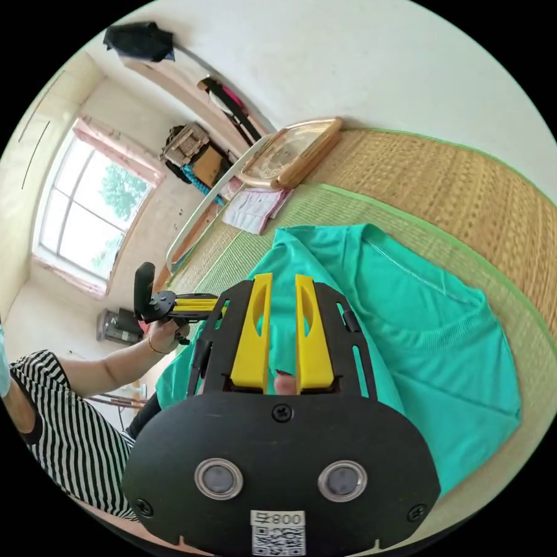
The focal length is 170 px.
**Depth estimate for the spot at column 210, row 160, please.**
1.885 metres

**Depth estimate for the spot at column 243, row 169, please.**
0.716 metres

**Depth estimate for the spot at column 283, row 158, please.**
0.540 metres

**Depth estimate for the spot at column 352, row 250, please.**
0.298 metres

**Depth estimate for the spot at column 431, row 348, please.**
0.168 metres

